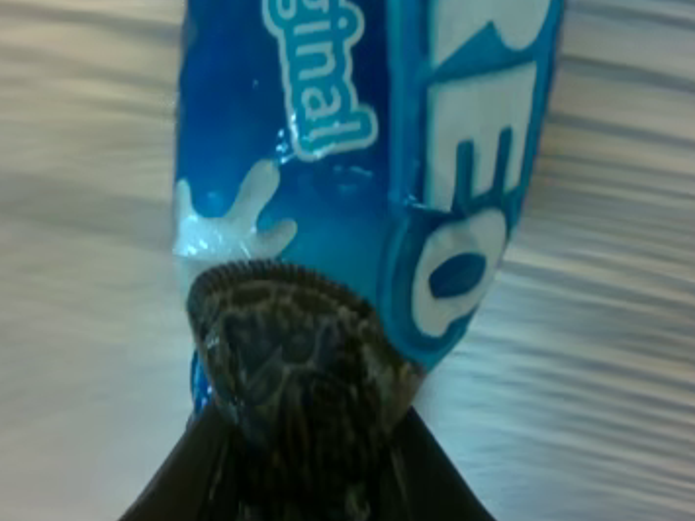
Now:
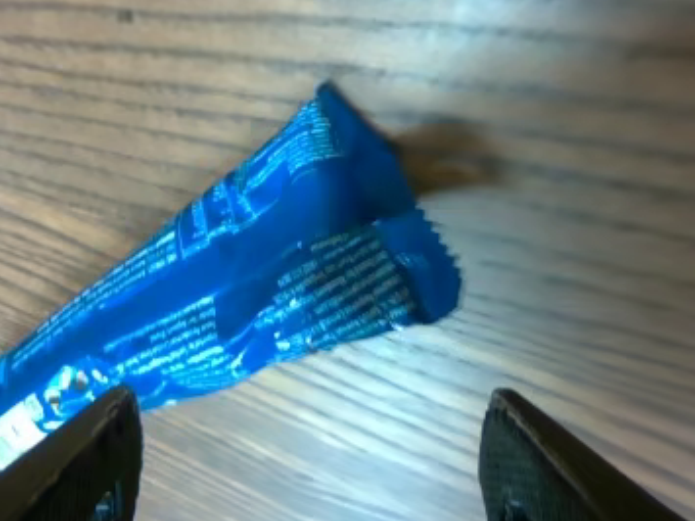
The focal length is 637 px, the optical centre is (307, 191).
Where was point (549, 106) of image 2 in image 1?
out of view
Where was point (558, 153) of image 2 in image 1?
out of view
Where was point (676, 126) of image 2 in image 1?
out of view
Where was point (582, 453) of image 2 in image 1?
on the gripper
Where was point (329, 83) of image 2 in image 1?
out of view
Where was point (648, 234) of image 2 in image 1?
out of view
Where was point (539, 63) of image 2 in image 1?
out of view
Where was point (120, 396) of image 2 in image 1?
on the gripper
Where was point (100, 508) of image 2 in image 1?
on the gripper
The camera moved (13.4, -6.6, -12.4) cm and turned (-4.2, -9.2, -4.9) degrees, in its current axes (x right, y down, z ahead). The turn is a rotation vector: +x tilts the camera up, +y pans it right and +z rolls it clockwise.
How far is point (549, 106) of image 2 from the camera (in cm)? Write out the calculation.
In image 1: out of view, so can't triangulate
Depth ~ 14.0 cm
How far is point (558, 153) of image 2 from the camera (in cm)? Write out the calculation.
In image 1: out of view, so can't triangulate
Depth ~ 14.3 cm
